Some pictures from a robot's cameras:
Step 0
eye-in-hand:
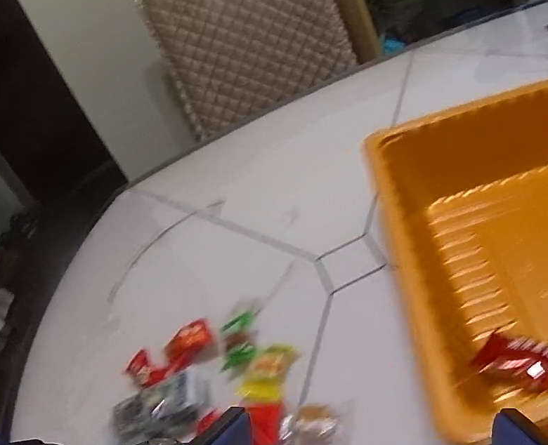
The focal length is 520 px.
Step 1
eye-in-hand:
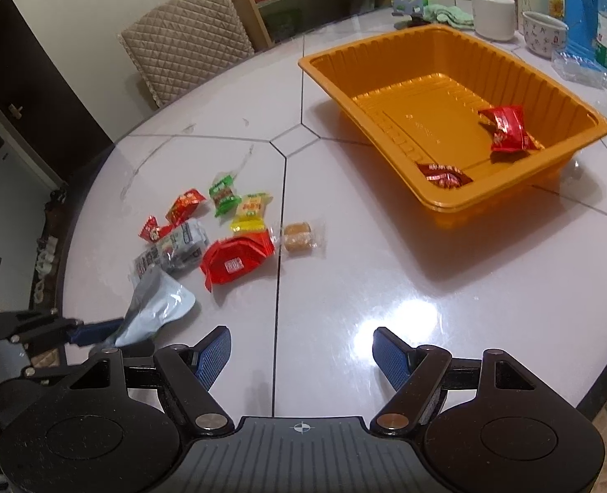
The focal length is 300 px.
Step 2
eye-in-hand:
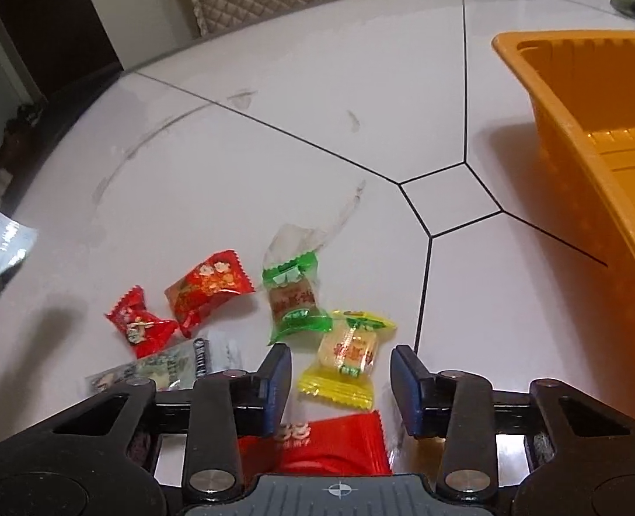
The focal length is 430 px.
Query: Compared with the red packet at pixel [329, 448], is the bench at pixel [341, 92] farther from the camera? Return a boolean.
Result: True
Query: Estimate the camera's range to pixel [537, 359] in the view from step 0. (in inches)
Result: 9.9 inches.
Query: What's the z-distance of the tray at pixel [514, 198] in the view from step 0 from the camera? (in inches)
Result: 14.9 inches.
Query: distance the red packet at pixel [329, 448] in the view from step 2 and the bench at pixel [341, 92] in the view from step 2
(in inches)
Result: 10.6 inches.
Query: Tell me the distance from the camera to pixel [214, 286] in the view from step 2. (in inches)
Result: 8.2 inches.
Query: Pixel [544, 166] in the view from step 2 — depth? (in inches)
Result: 9.3 inches.
